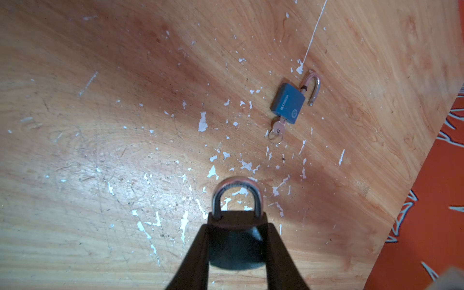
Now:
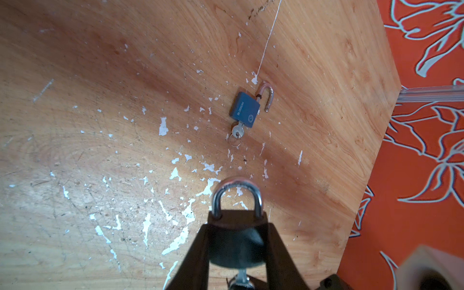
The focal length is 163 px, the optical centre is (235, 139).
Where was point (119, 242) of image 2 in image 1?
[159, 237]
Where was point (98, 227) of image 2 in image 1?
[139, 223]
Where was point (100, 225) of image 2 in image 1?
[141, 221]
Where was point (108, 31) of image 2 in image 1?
[150, 16]
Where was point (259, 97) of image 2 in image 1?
[305, 89]
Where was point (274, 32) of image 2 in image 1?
[326, 11]
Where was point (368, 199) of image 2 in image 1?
[410, 204]
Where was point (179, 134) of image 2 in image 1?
[218, 130]
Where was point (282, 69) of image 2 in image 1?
[331, 56]
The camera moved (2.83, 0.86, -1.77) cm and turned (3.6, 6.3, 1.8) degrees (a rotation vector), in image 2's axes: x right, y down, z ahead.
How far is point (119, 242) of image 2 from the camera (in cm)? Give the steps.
Match in image 1: (159, 237)
Lens distortion: small, but non-square pixels can throw off triangulation
Estimated depth ≈ 17.7 cm
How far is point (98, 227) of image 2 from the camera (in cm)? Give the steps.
Match in image 1: (139, 223)
Lens distortion: small, but non-square pixels can throw off triangulation
Estimated depth ≈ 16.4 cm
